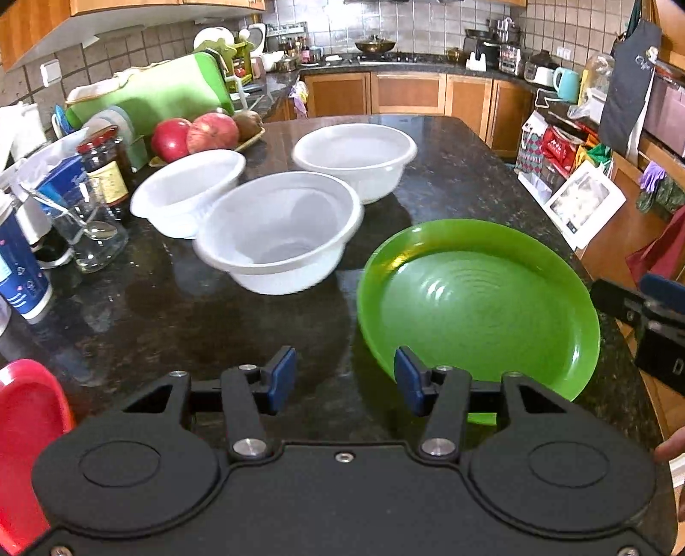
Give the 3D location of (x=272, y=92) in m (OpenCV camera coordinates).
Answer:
(-0.391, -0.982, 1.445)

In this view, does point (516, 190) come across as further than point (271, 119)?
No

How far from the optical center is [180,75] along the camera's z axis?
454mm

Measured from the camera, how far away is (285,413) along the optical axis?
18.0cm

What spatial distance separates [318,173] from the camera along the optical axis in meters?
0.265

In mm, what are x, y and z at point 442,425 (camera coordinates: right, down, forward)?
(22, 34, 66)

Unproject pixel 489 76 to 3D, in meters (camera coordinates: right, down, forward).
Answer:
(1.133, -1.603, 1.966)

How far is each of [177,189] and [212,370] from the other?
233mm

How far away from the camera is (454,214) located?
31.7 cm

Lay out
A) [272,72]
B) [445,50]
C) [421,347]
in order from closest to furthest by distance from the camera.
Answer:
[421,347], [272,72], [445,50]

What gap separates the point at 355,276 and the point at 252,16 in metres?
2.877

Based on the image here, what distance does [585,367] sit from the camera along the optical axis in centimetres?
16.6

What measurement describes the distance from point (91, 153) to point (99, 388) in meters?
0.287

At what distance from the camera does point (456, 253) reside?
0.269m

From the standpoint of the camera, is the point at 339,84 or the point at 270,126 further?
the point at 339,84

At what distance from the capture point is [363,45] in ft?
6.894

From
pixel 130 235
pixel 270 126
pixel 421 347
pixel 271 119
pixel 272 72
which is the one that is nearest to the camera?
pixel 421 347

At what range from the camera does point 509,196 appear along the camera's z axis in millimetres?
343

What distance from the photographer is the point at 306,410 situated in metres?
0.182

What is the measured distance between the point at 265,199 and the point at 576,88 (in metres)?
2.185

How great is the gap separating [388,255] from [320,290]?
0.199 feet

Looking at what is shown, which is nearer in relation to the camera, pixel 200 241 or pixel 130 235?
pixel 200 241

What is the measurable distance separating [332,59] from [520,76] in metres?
1.537
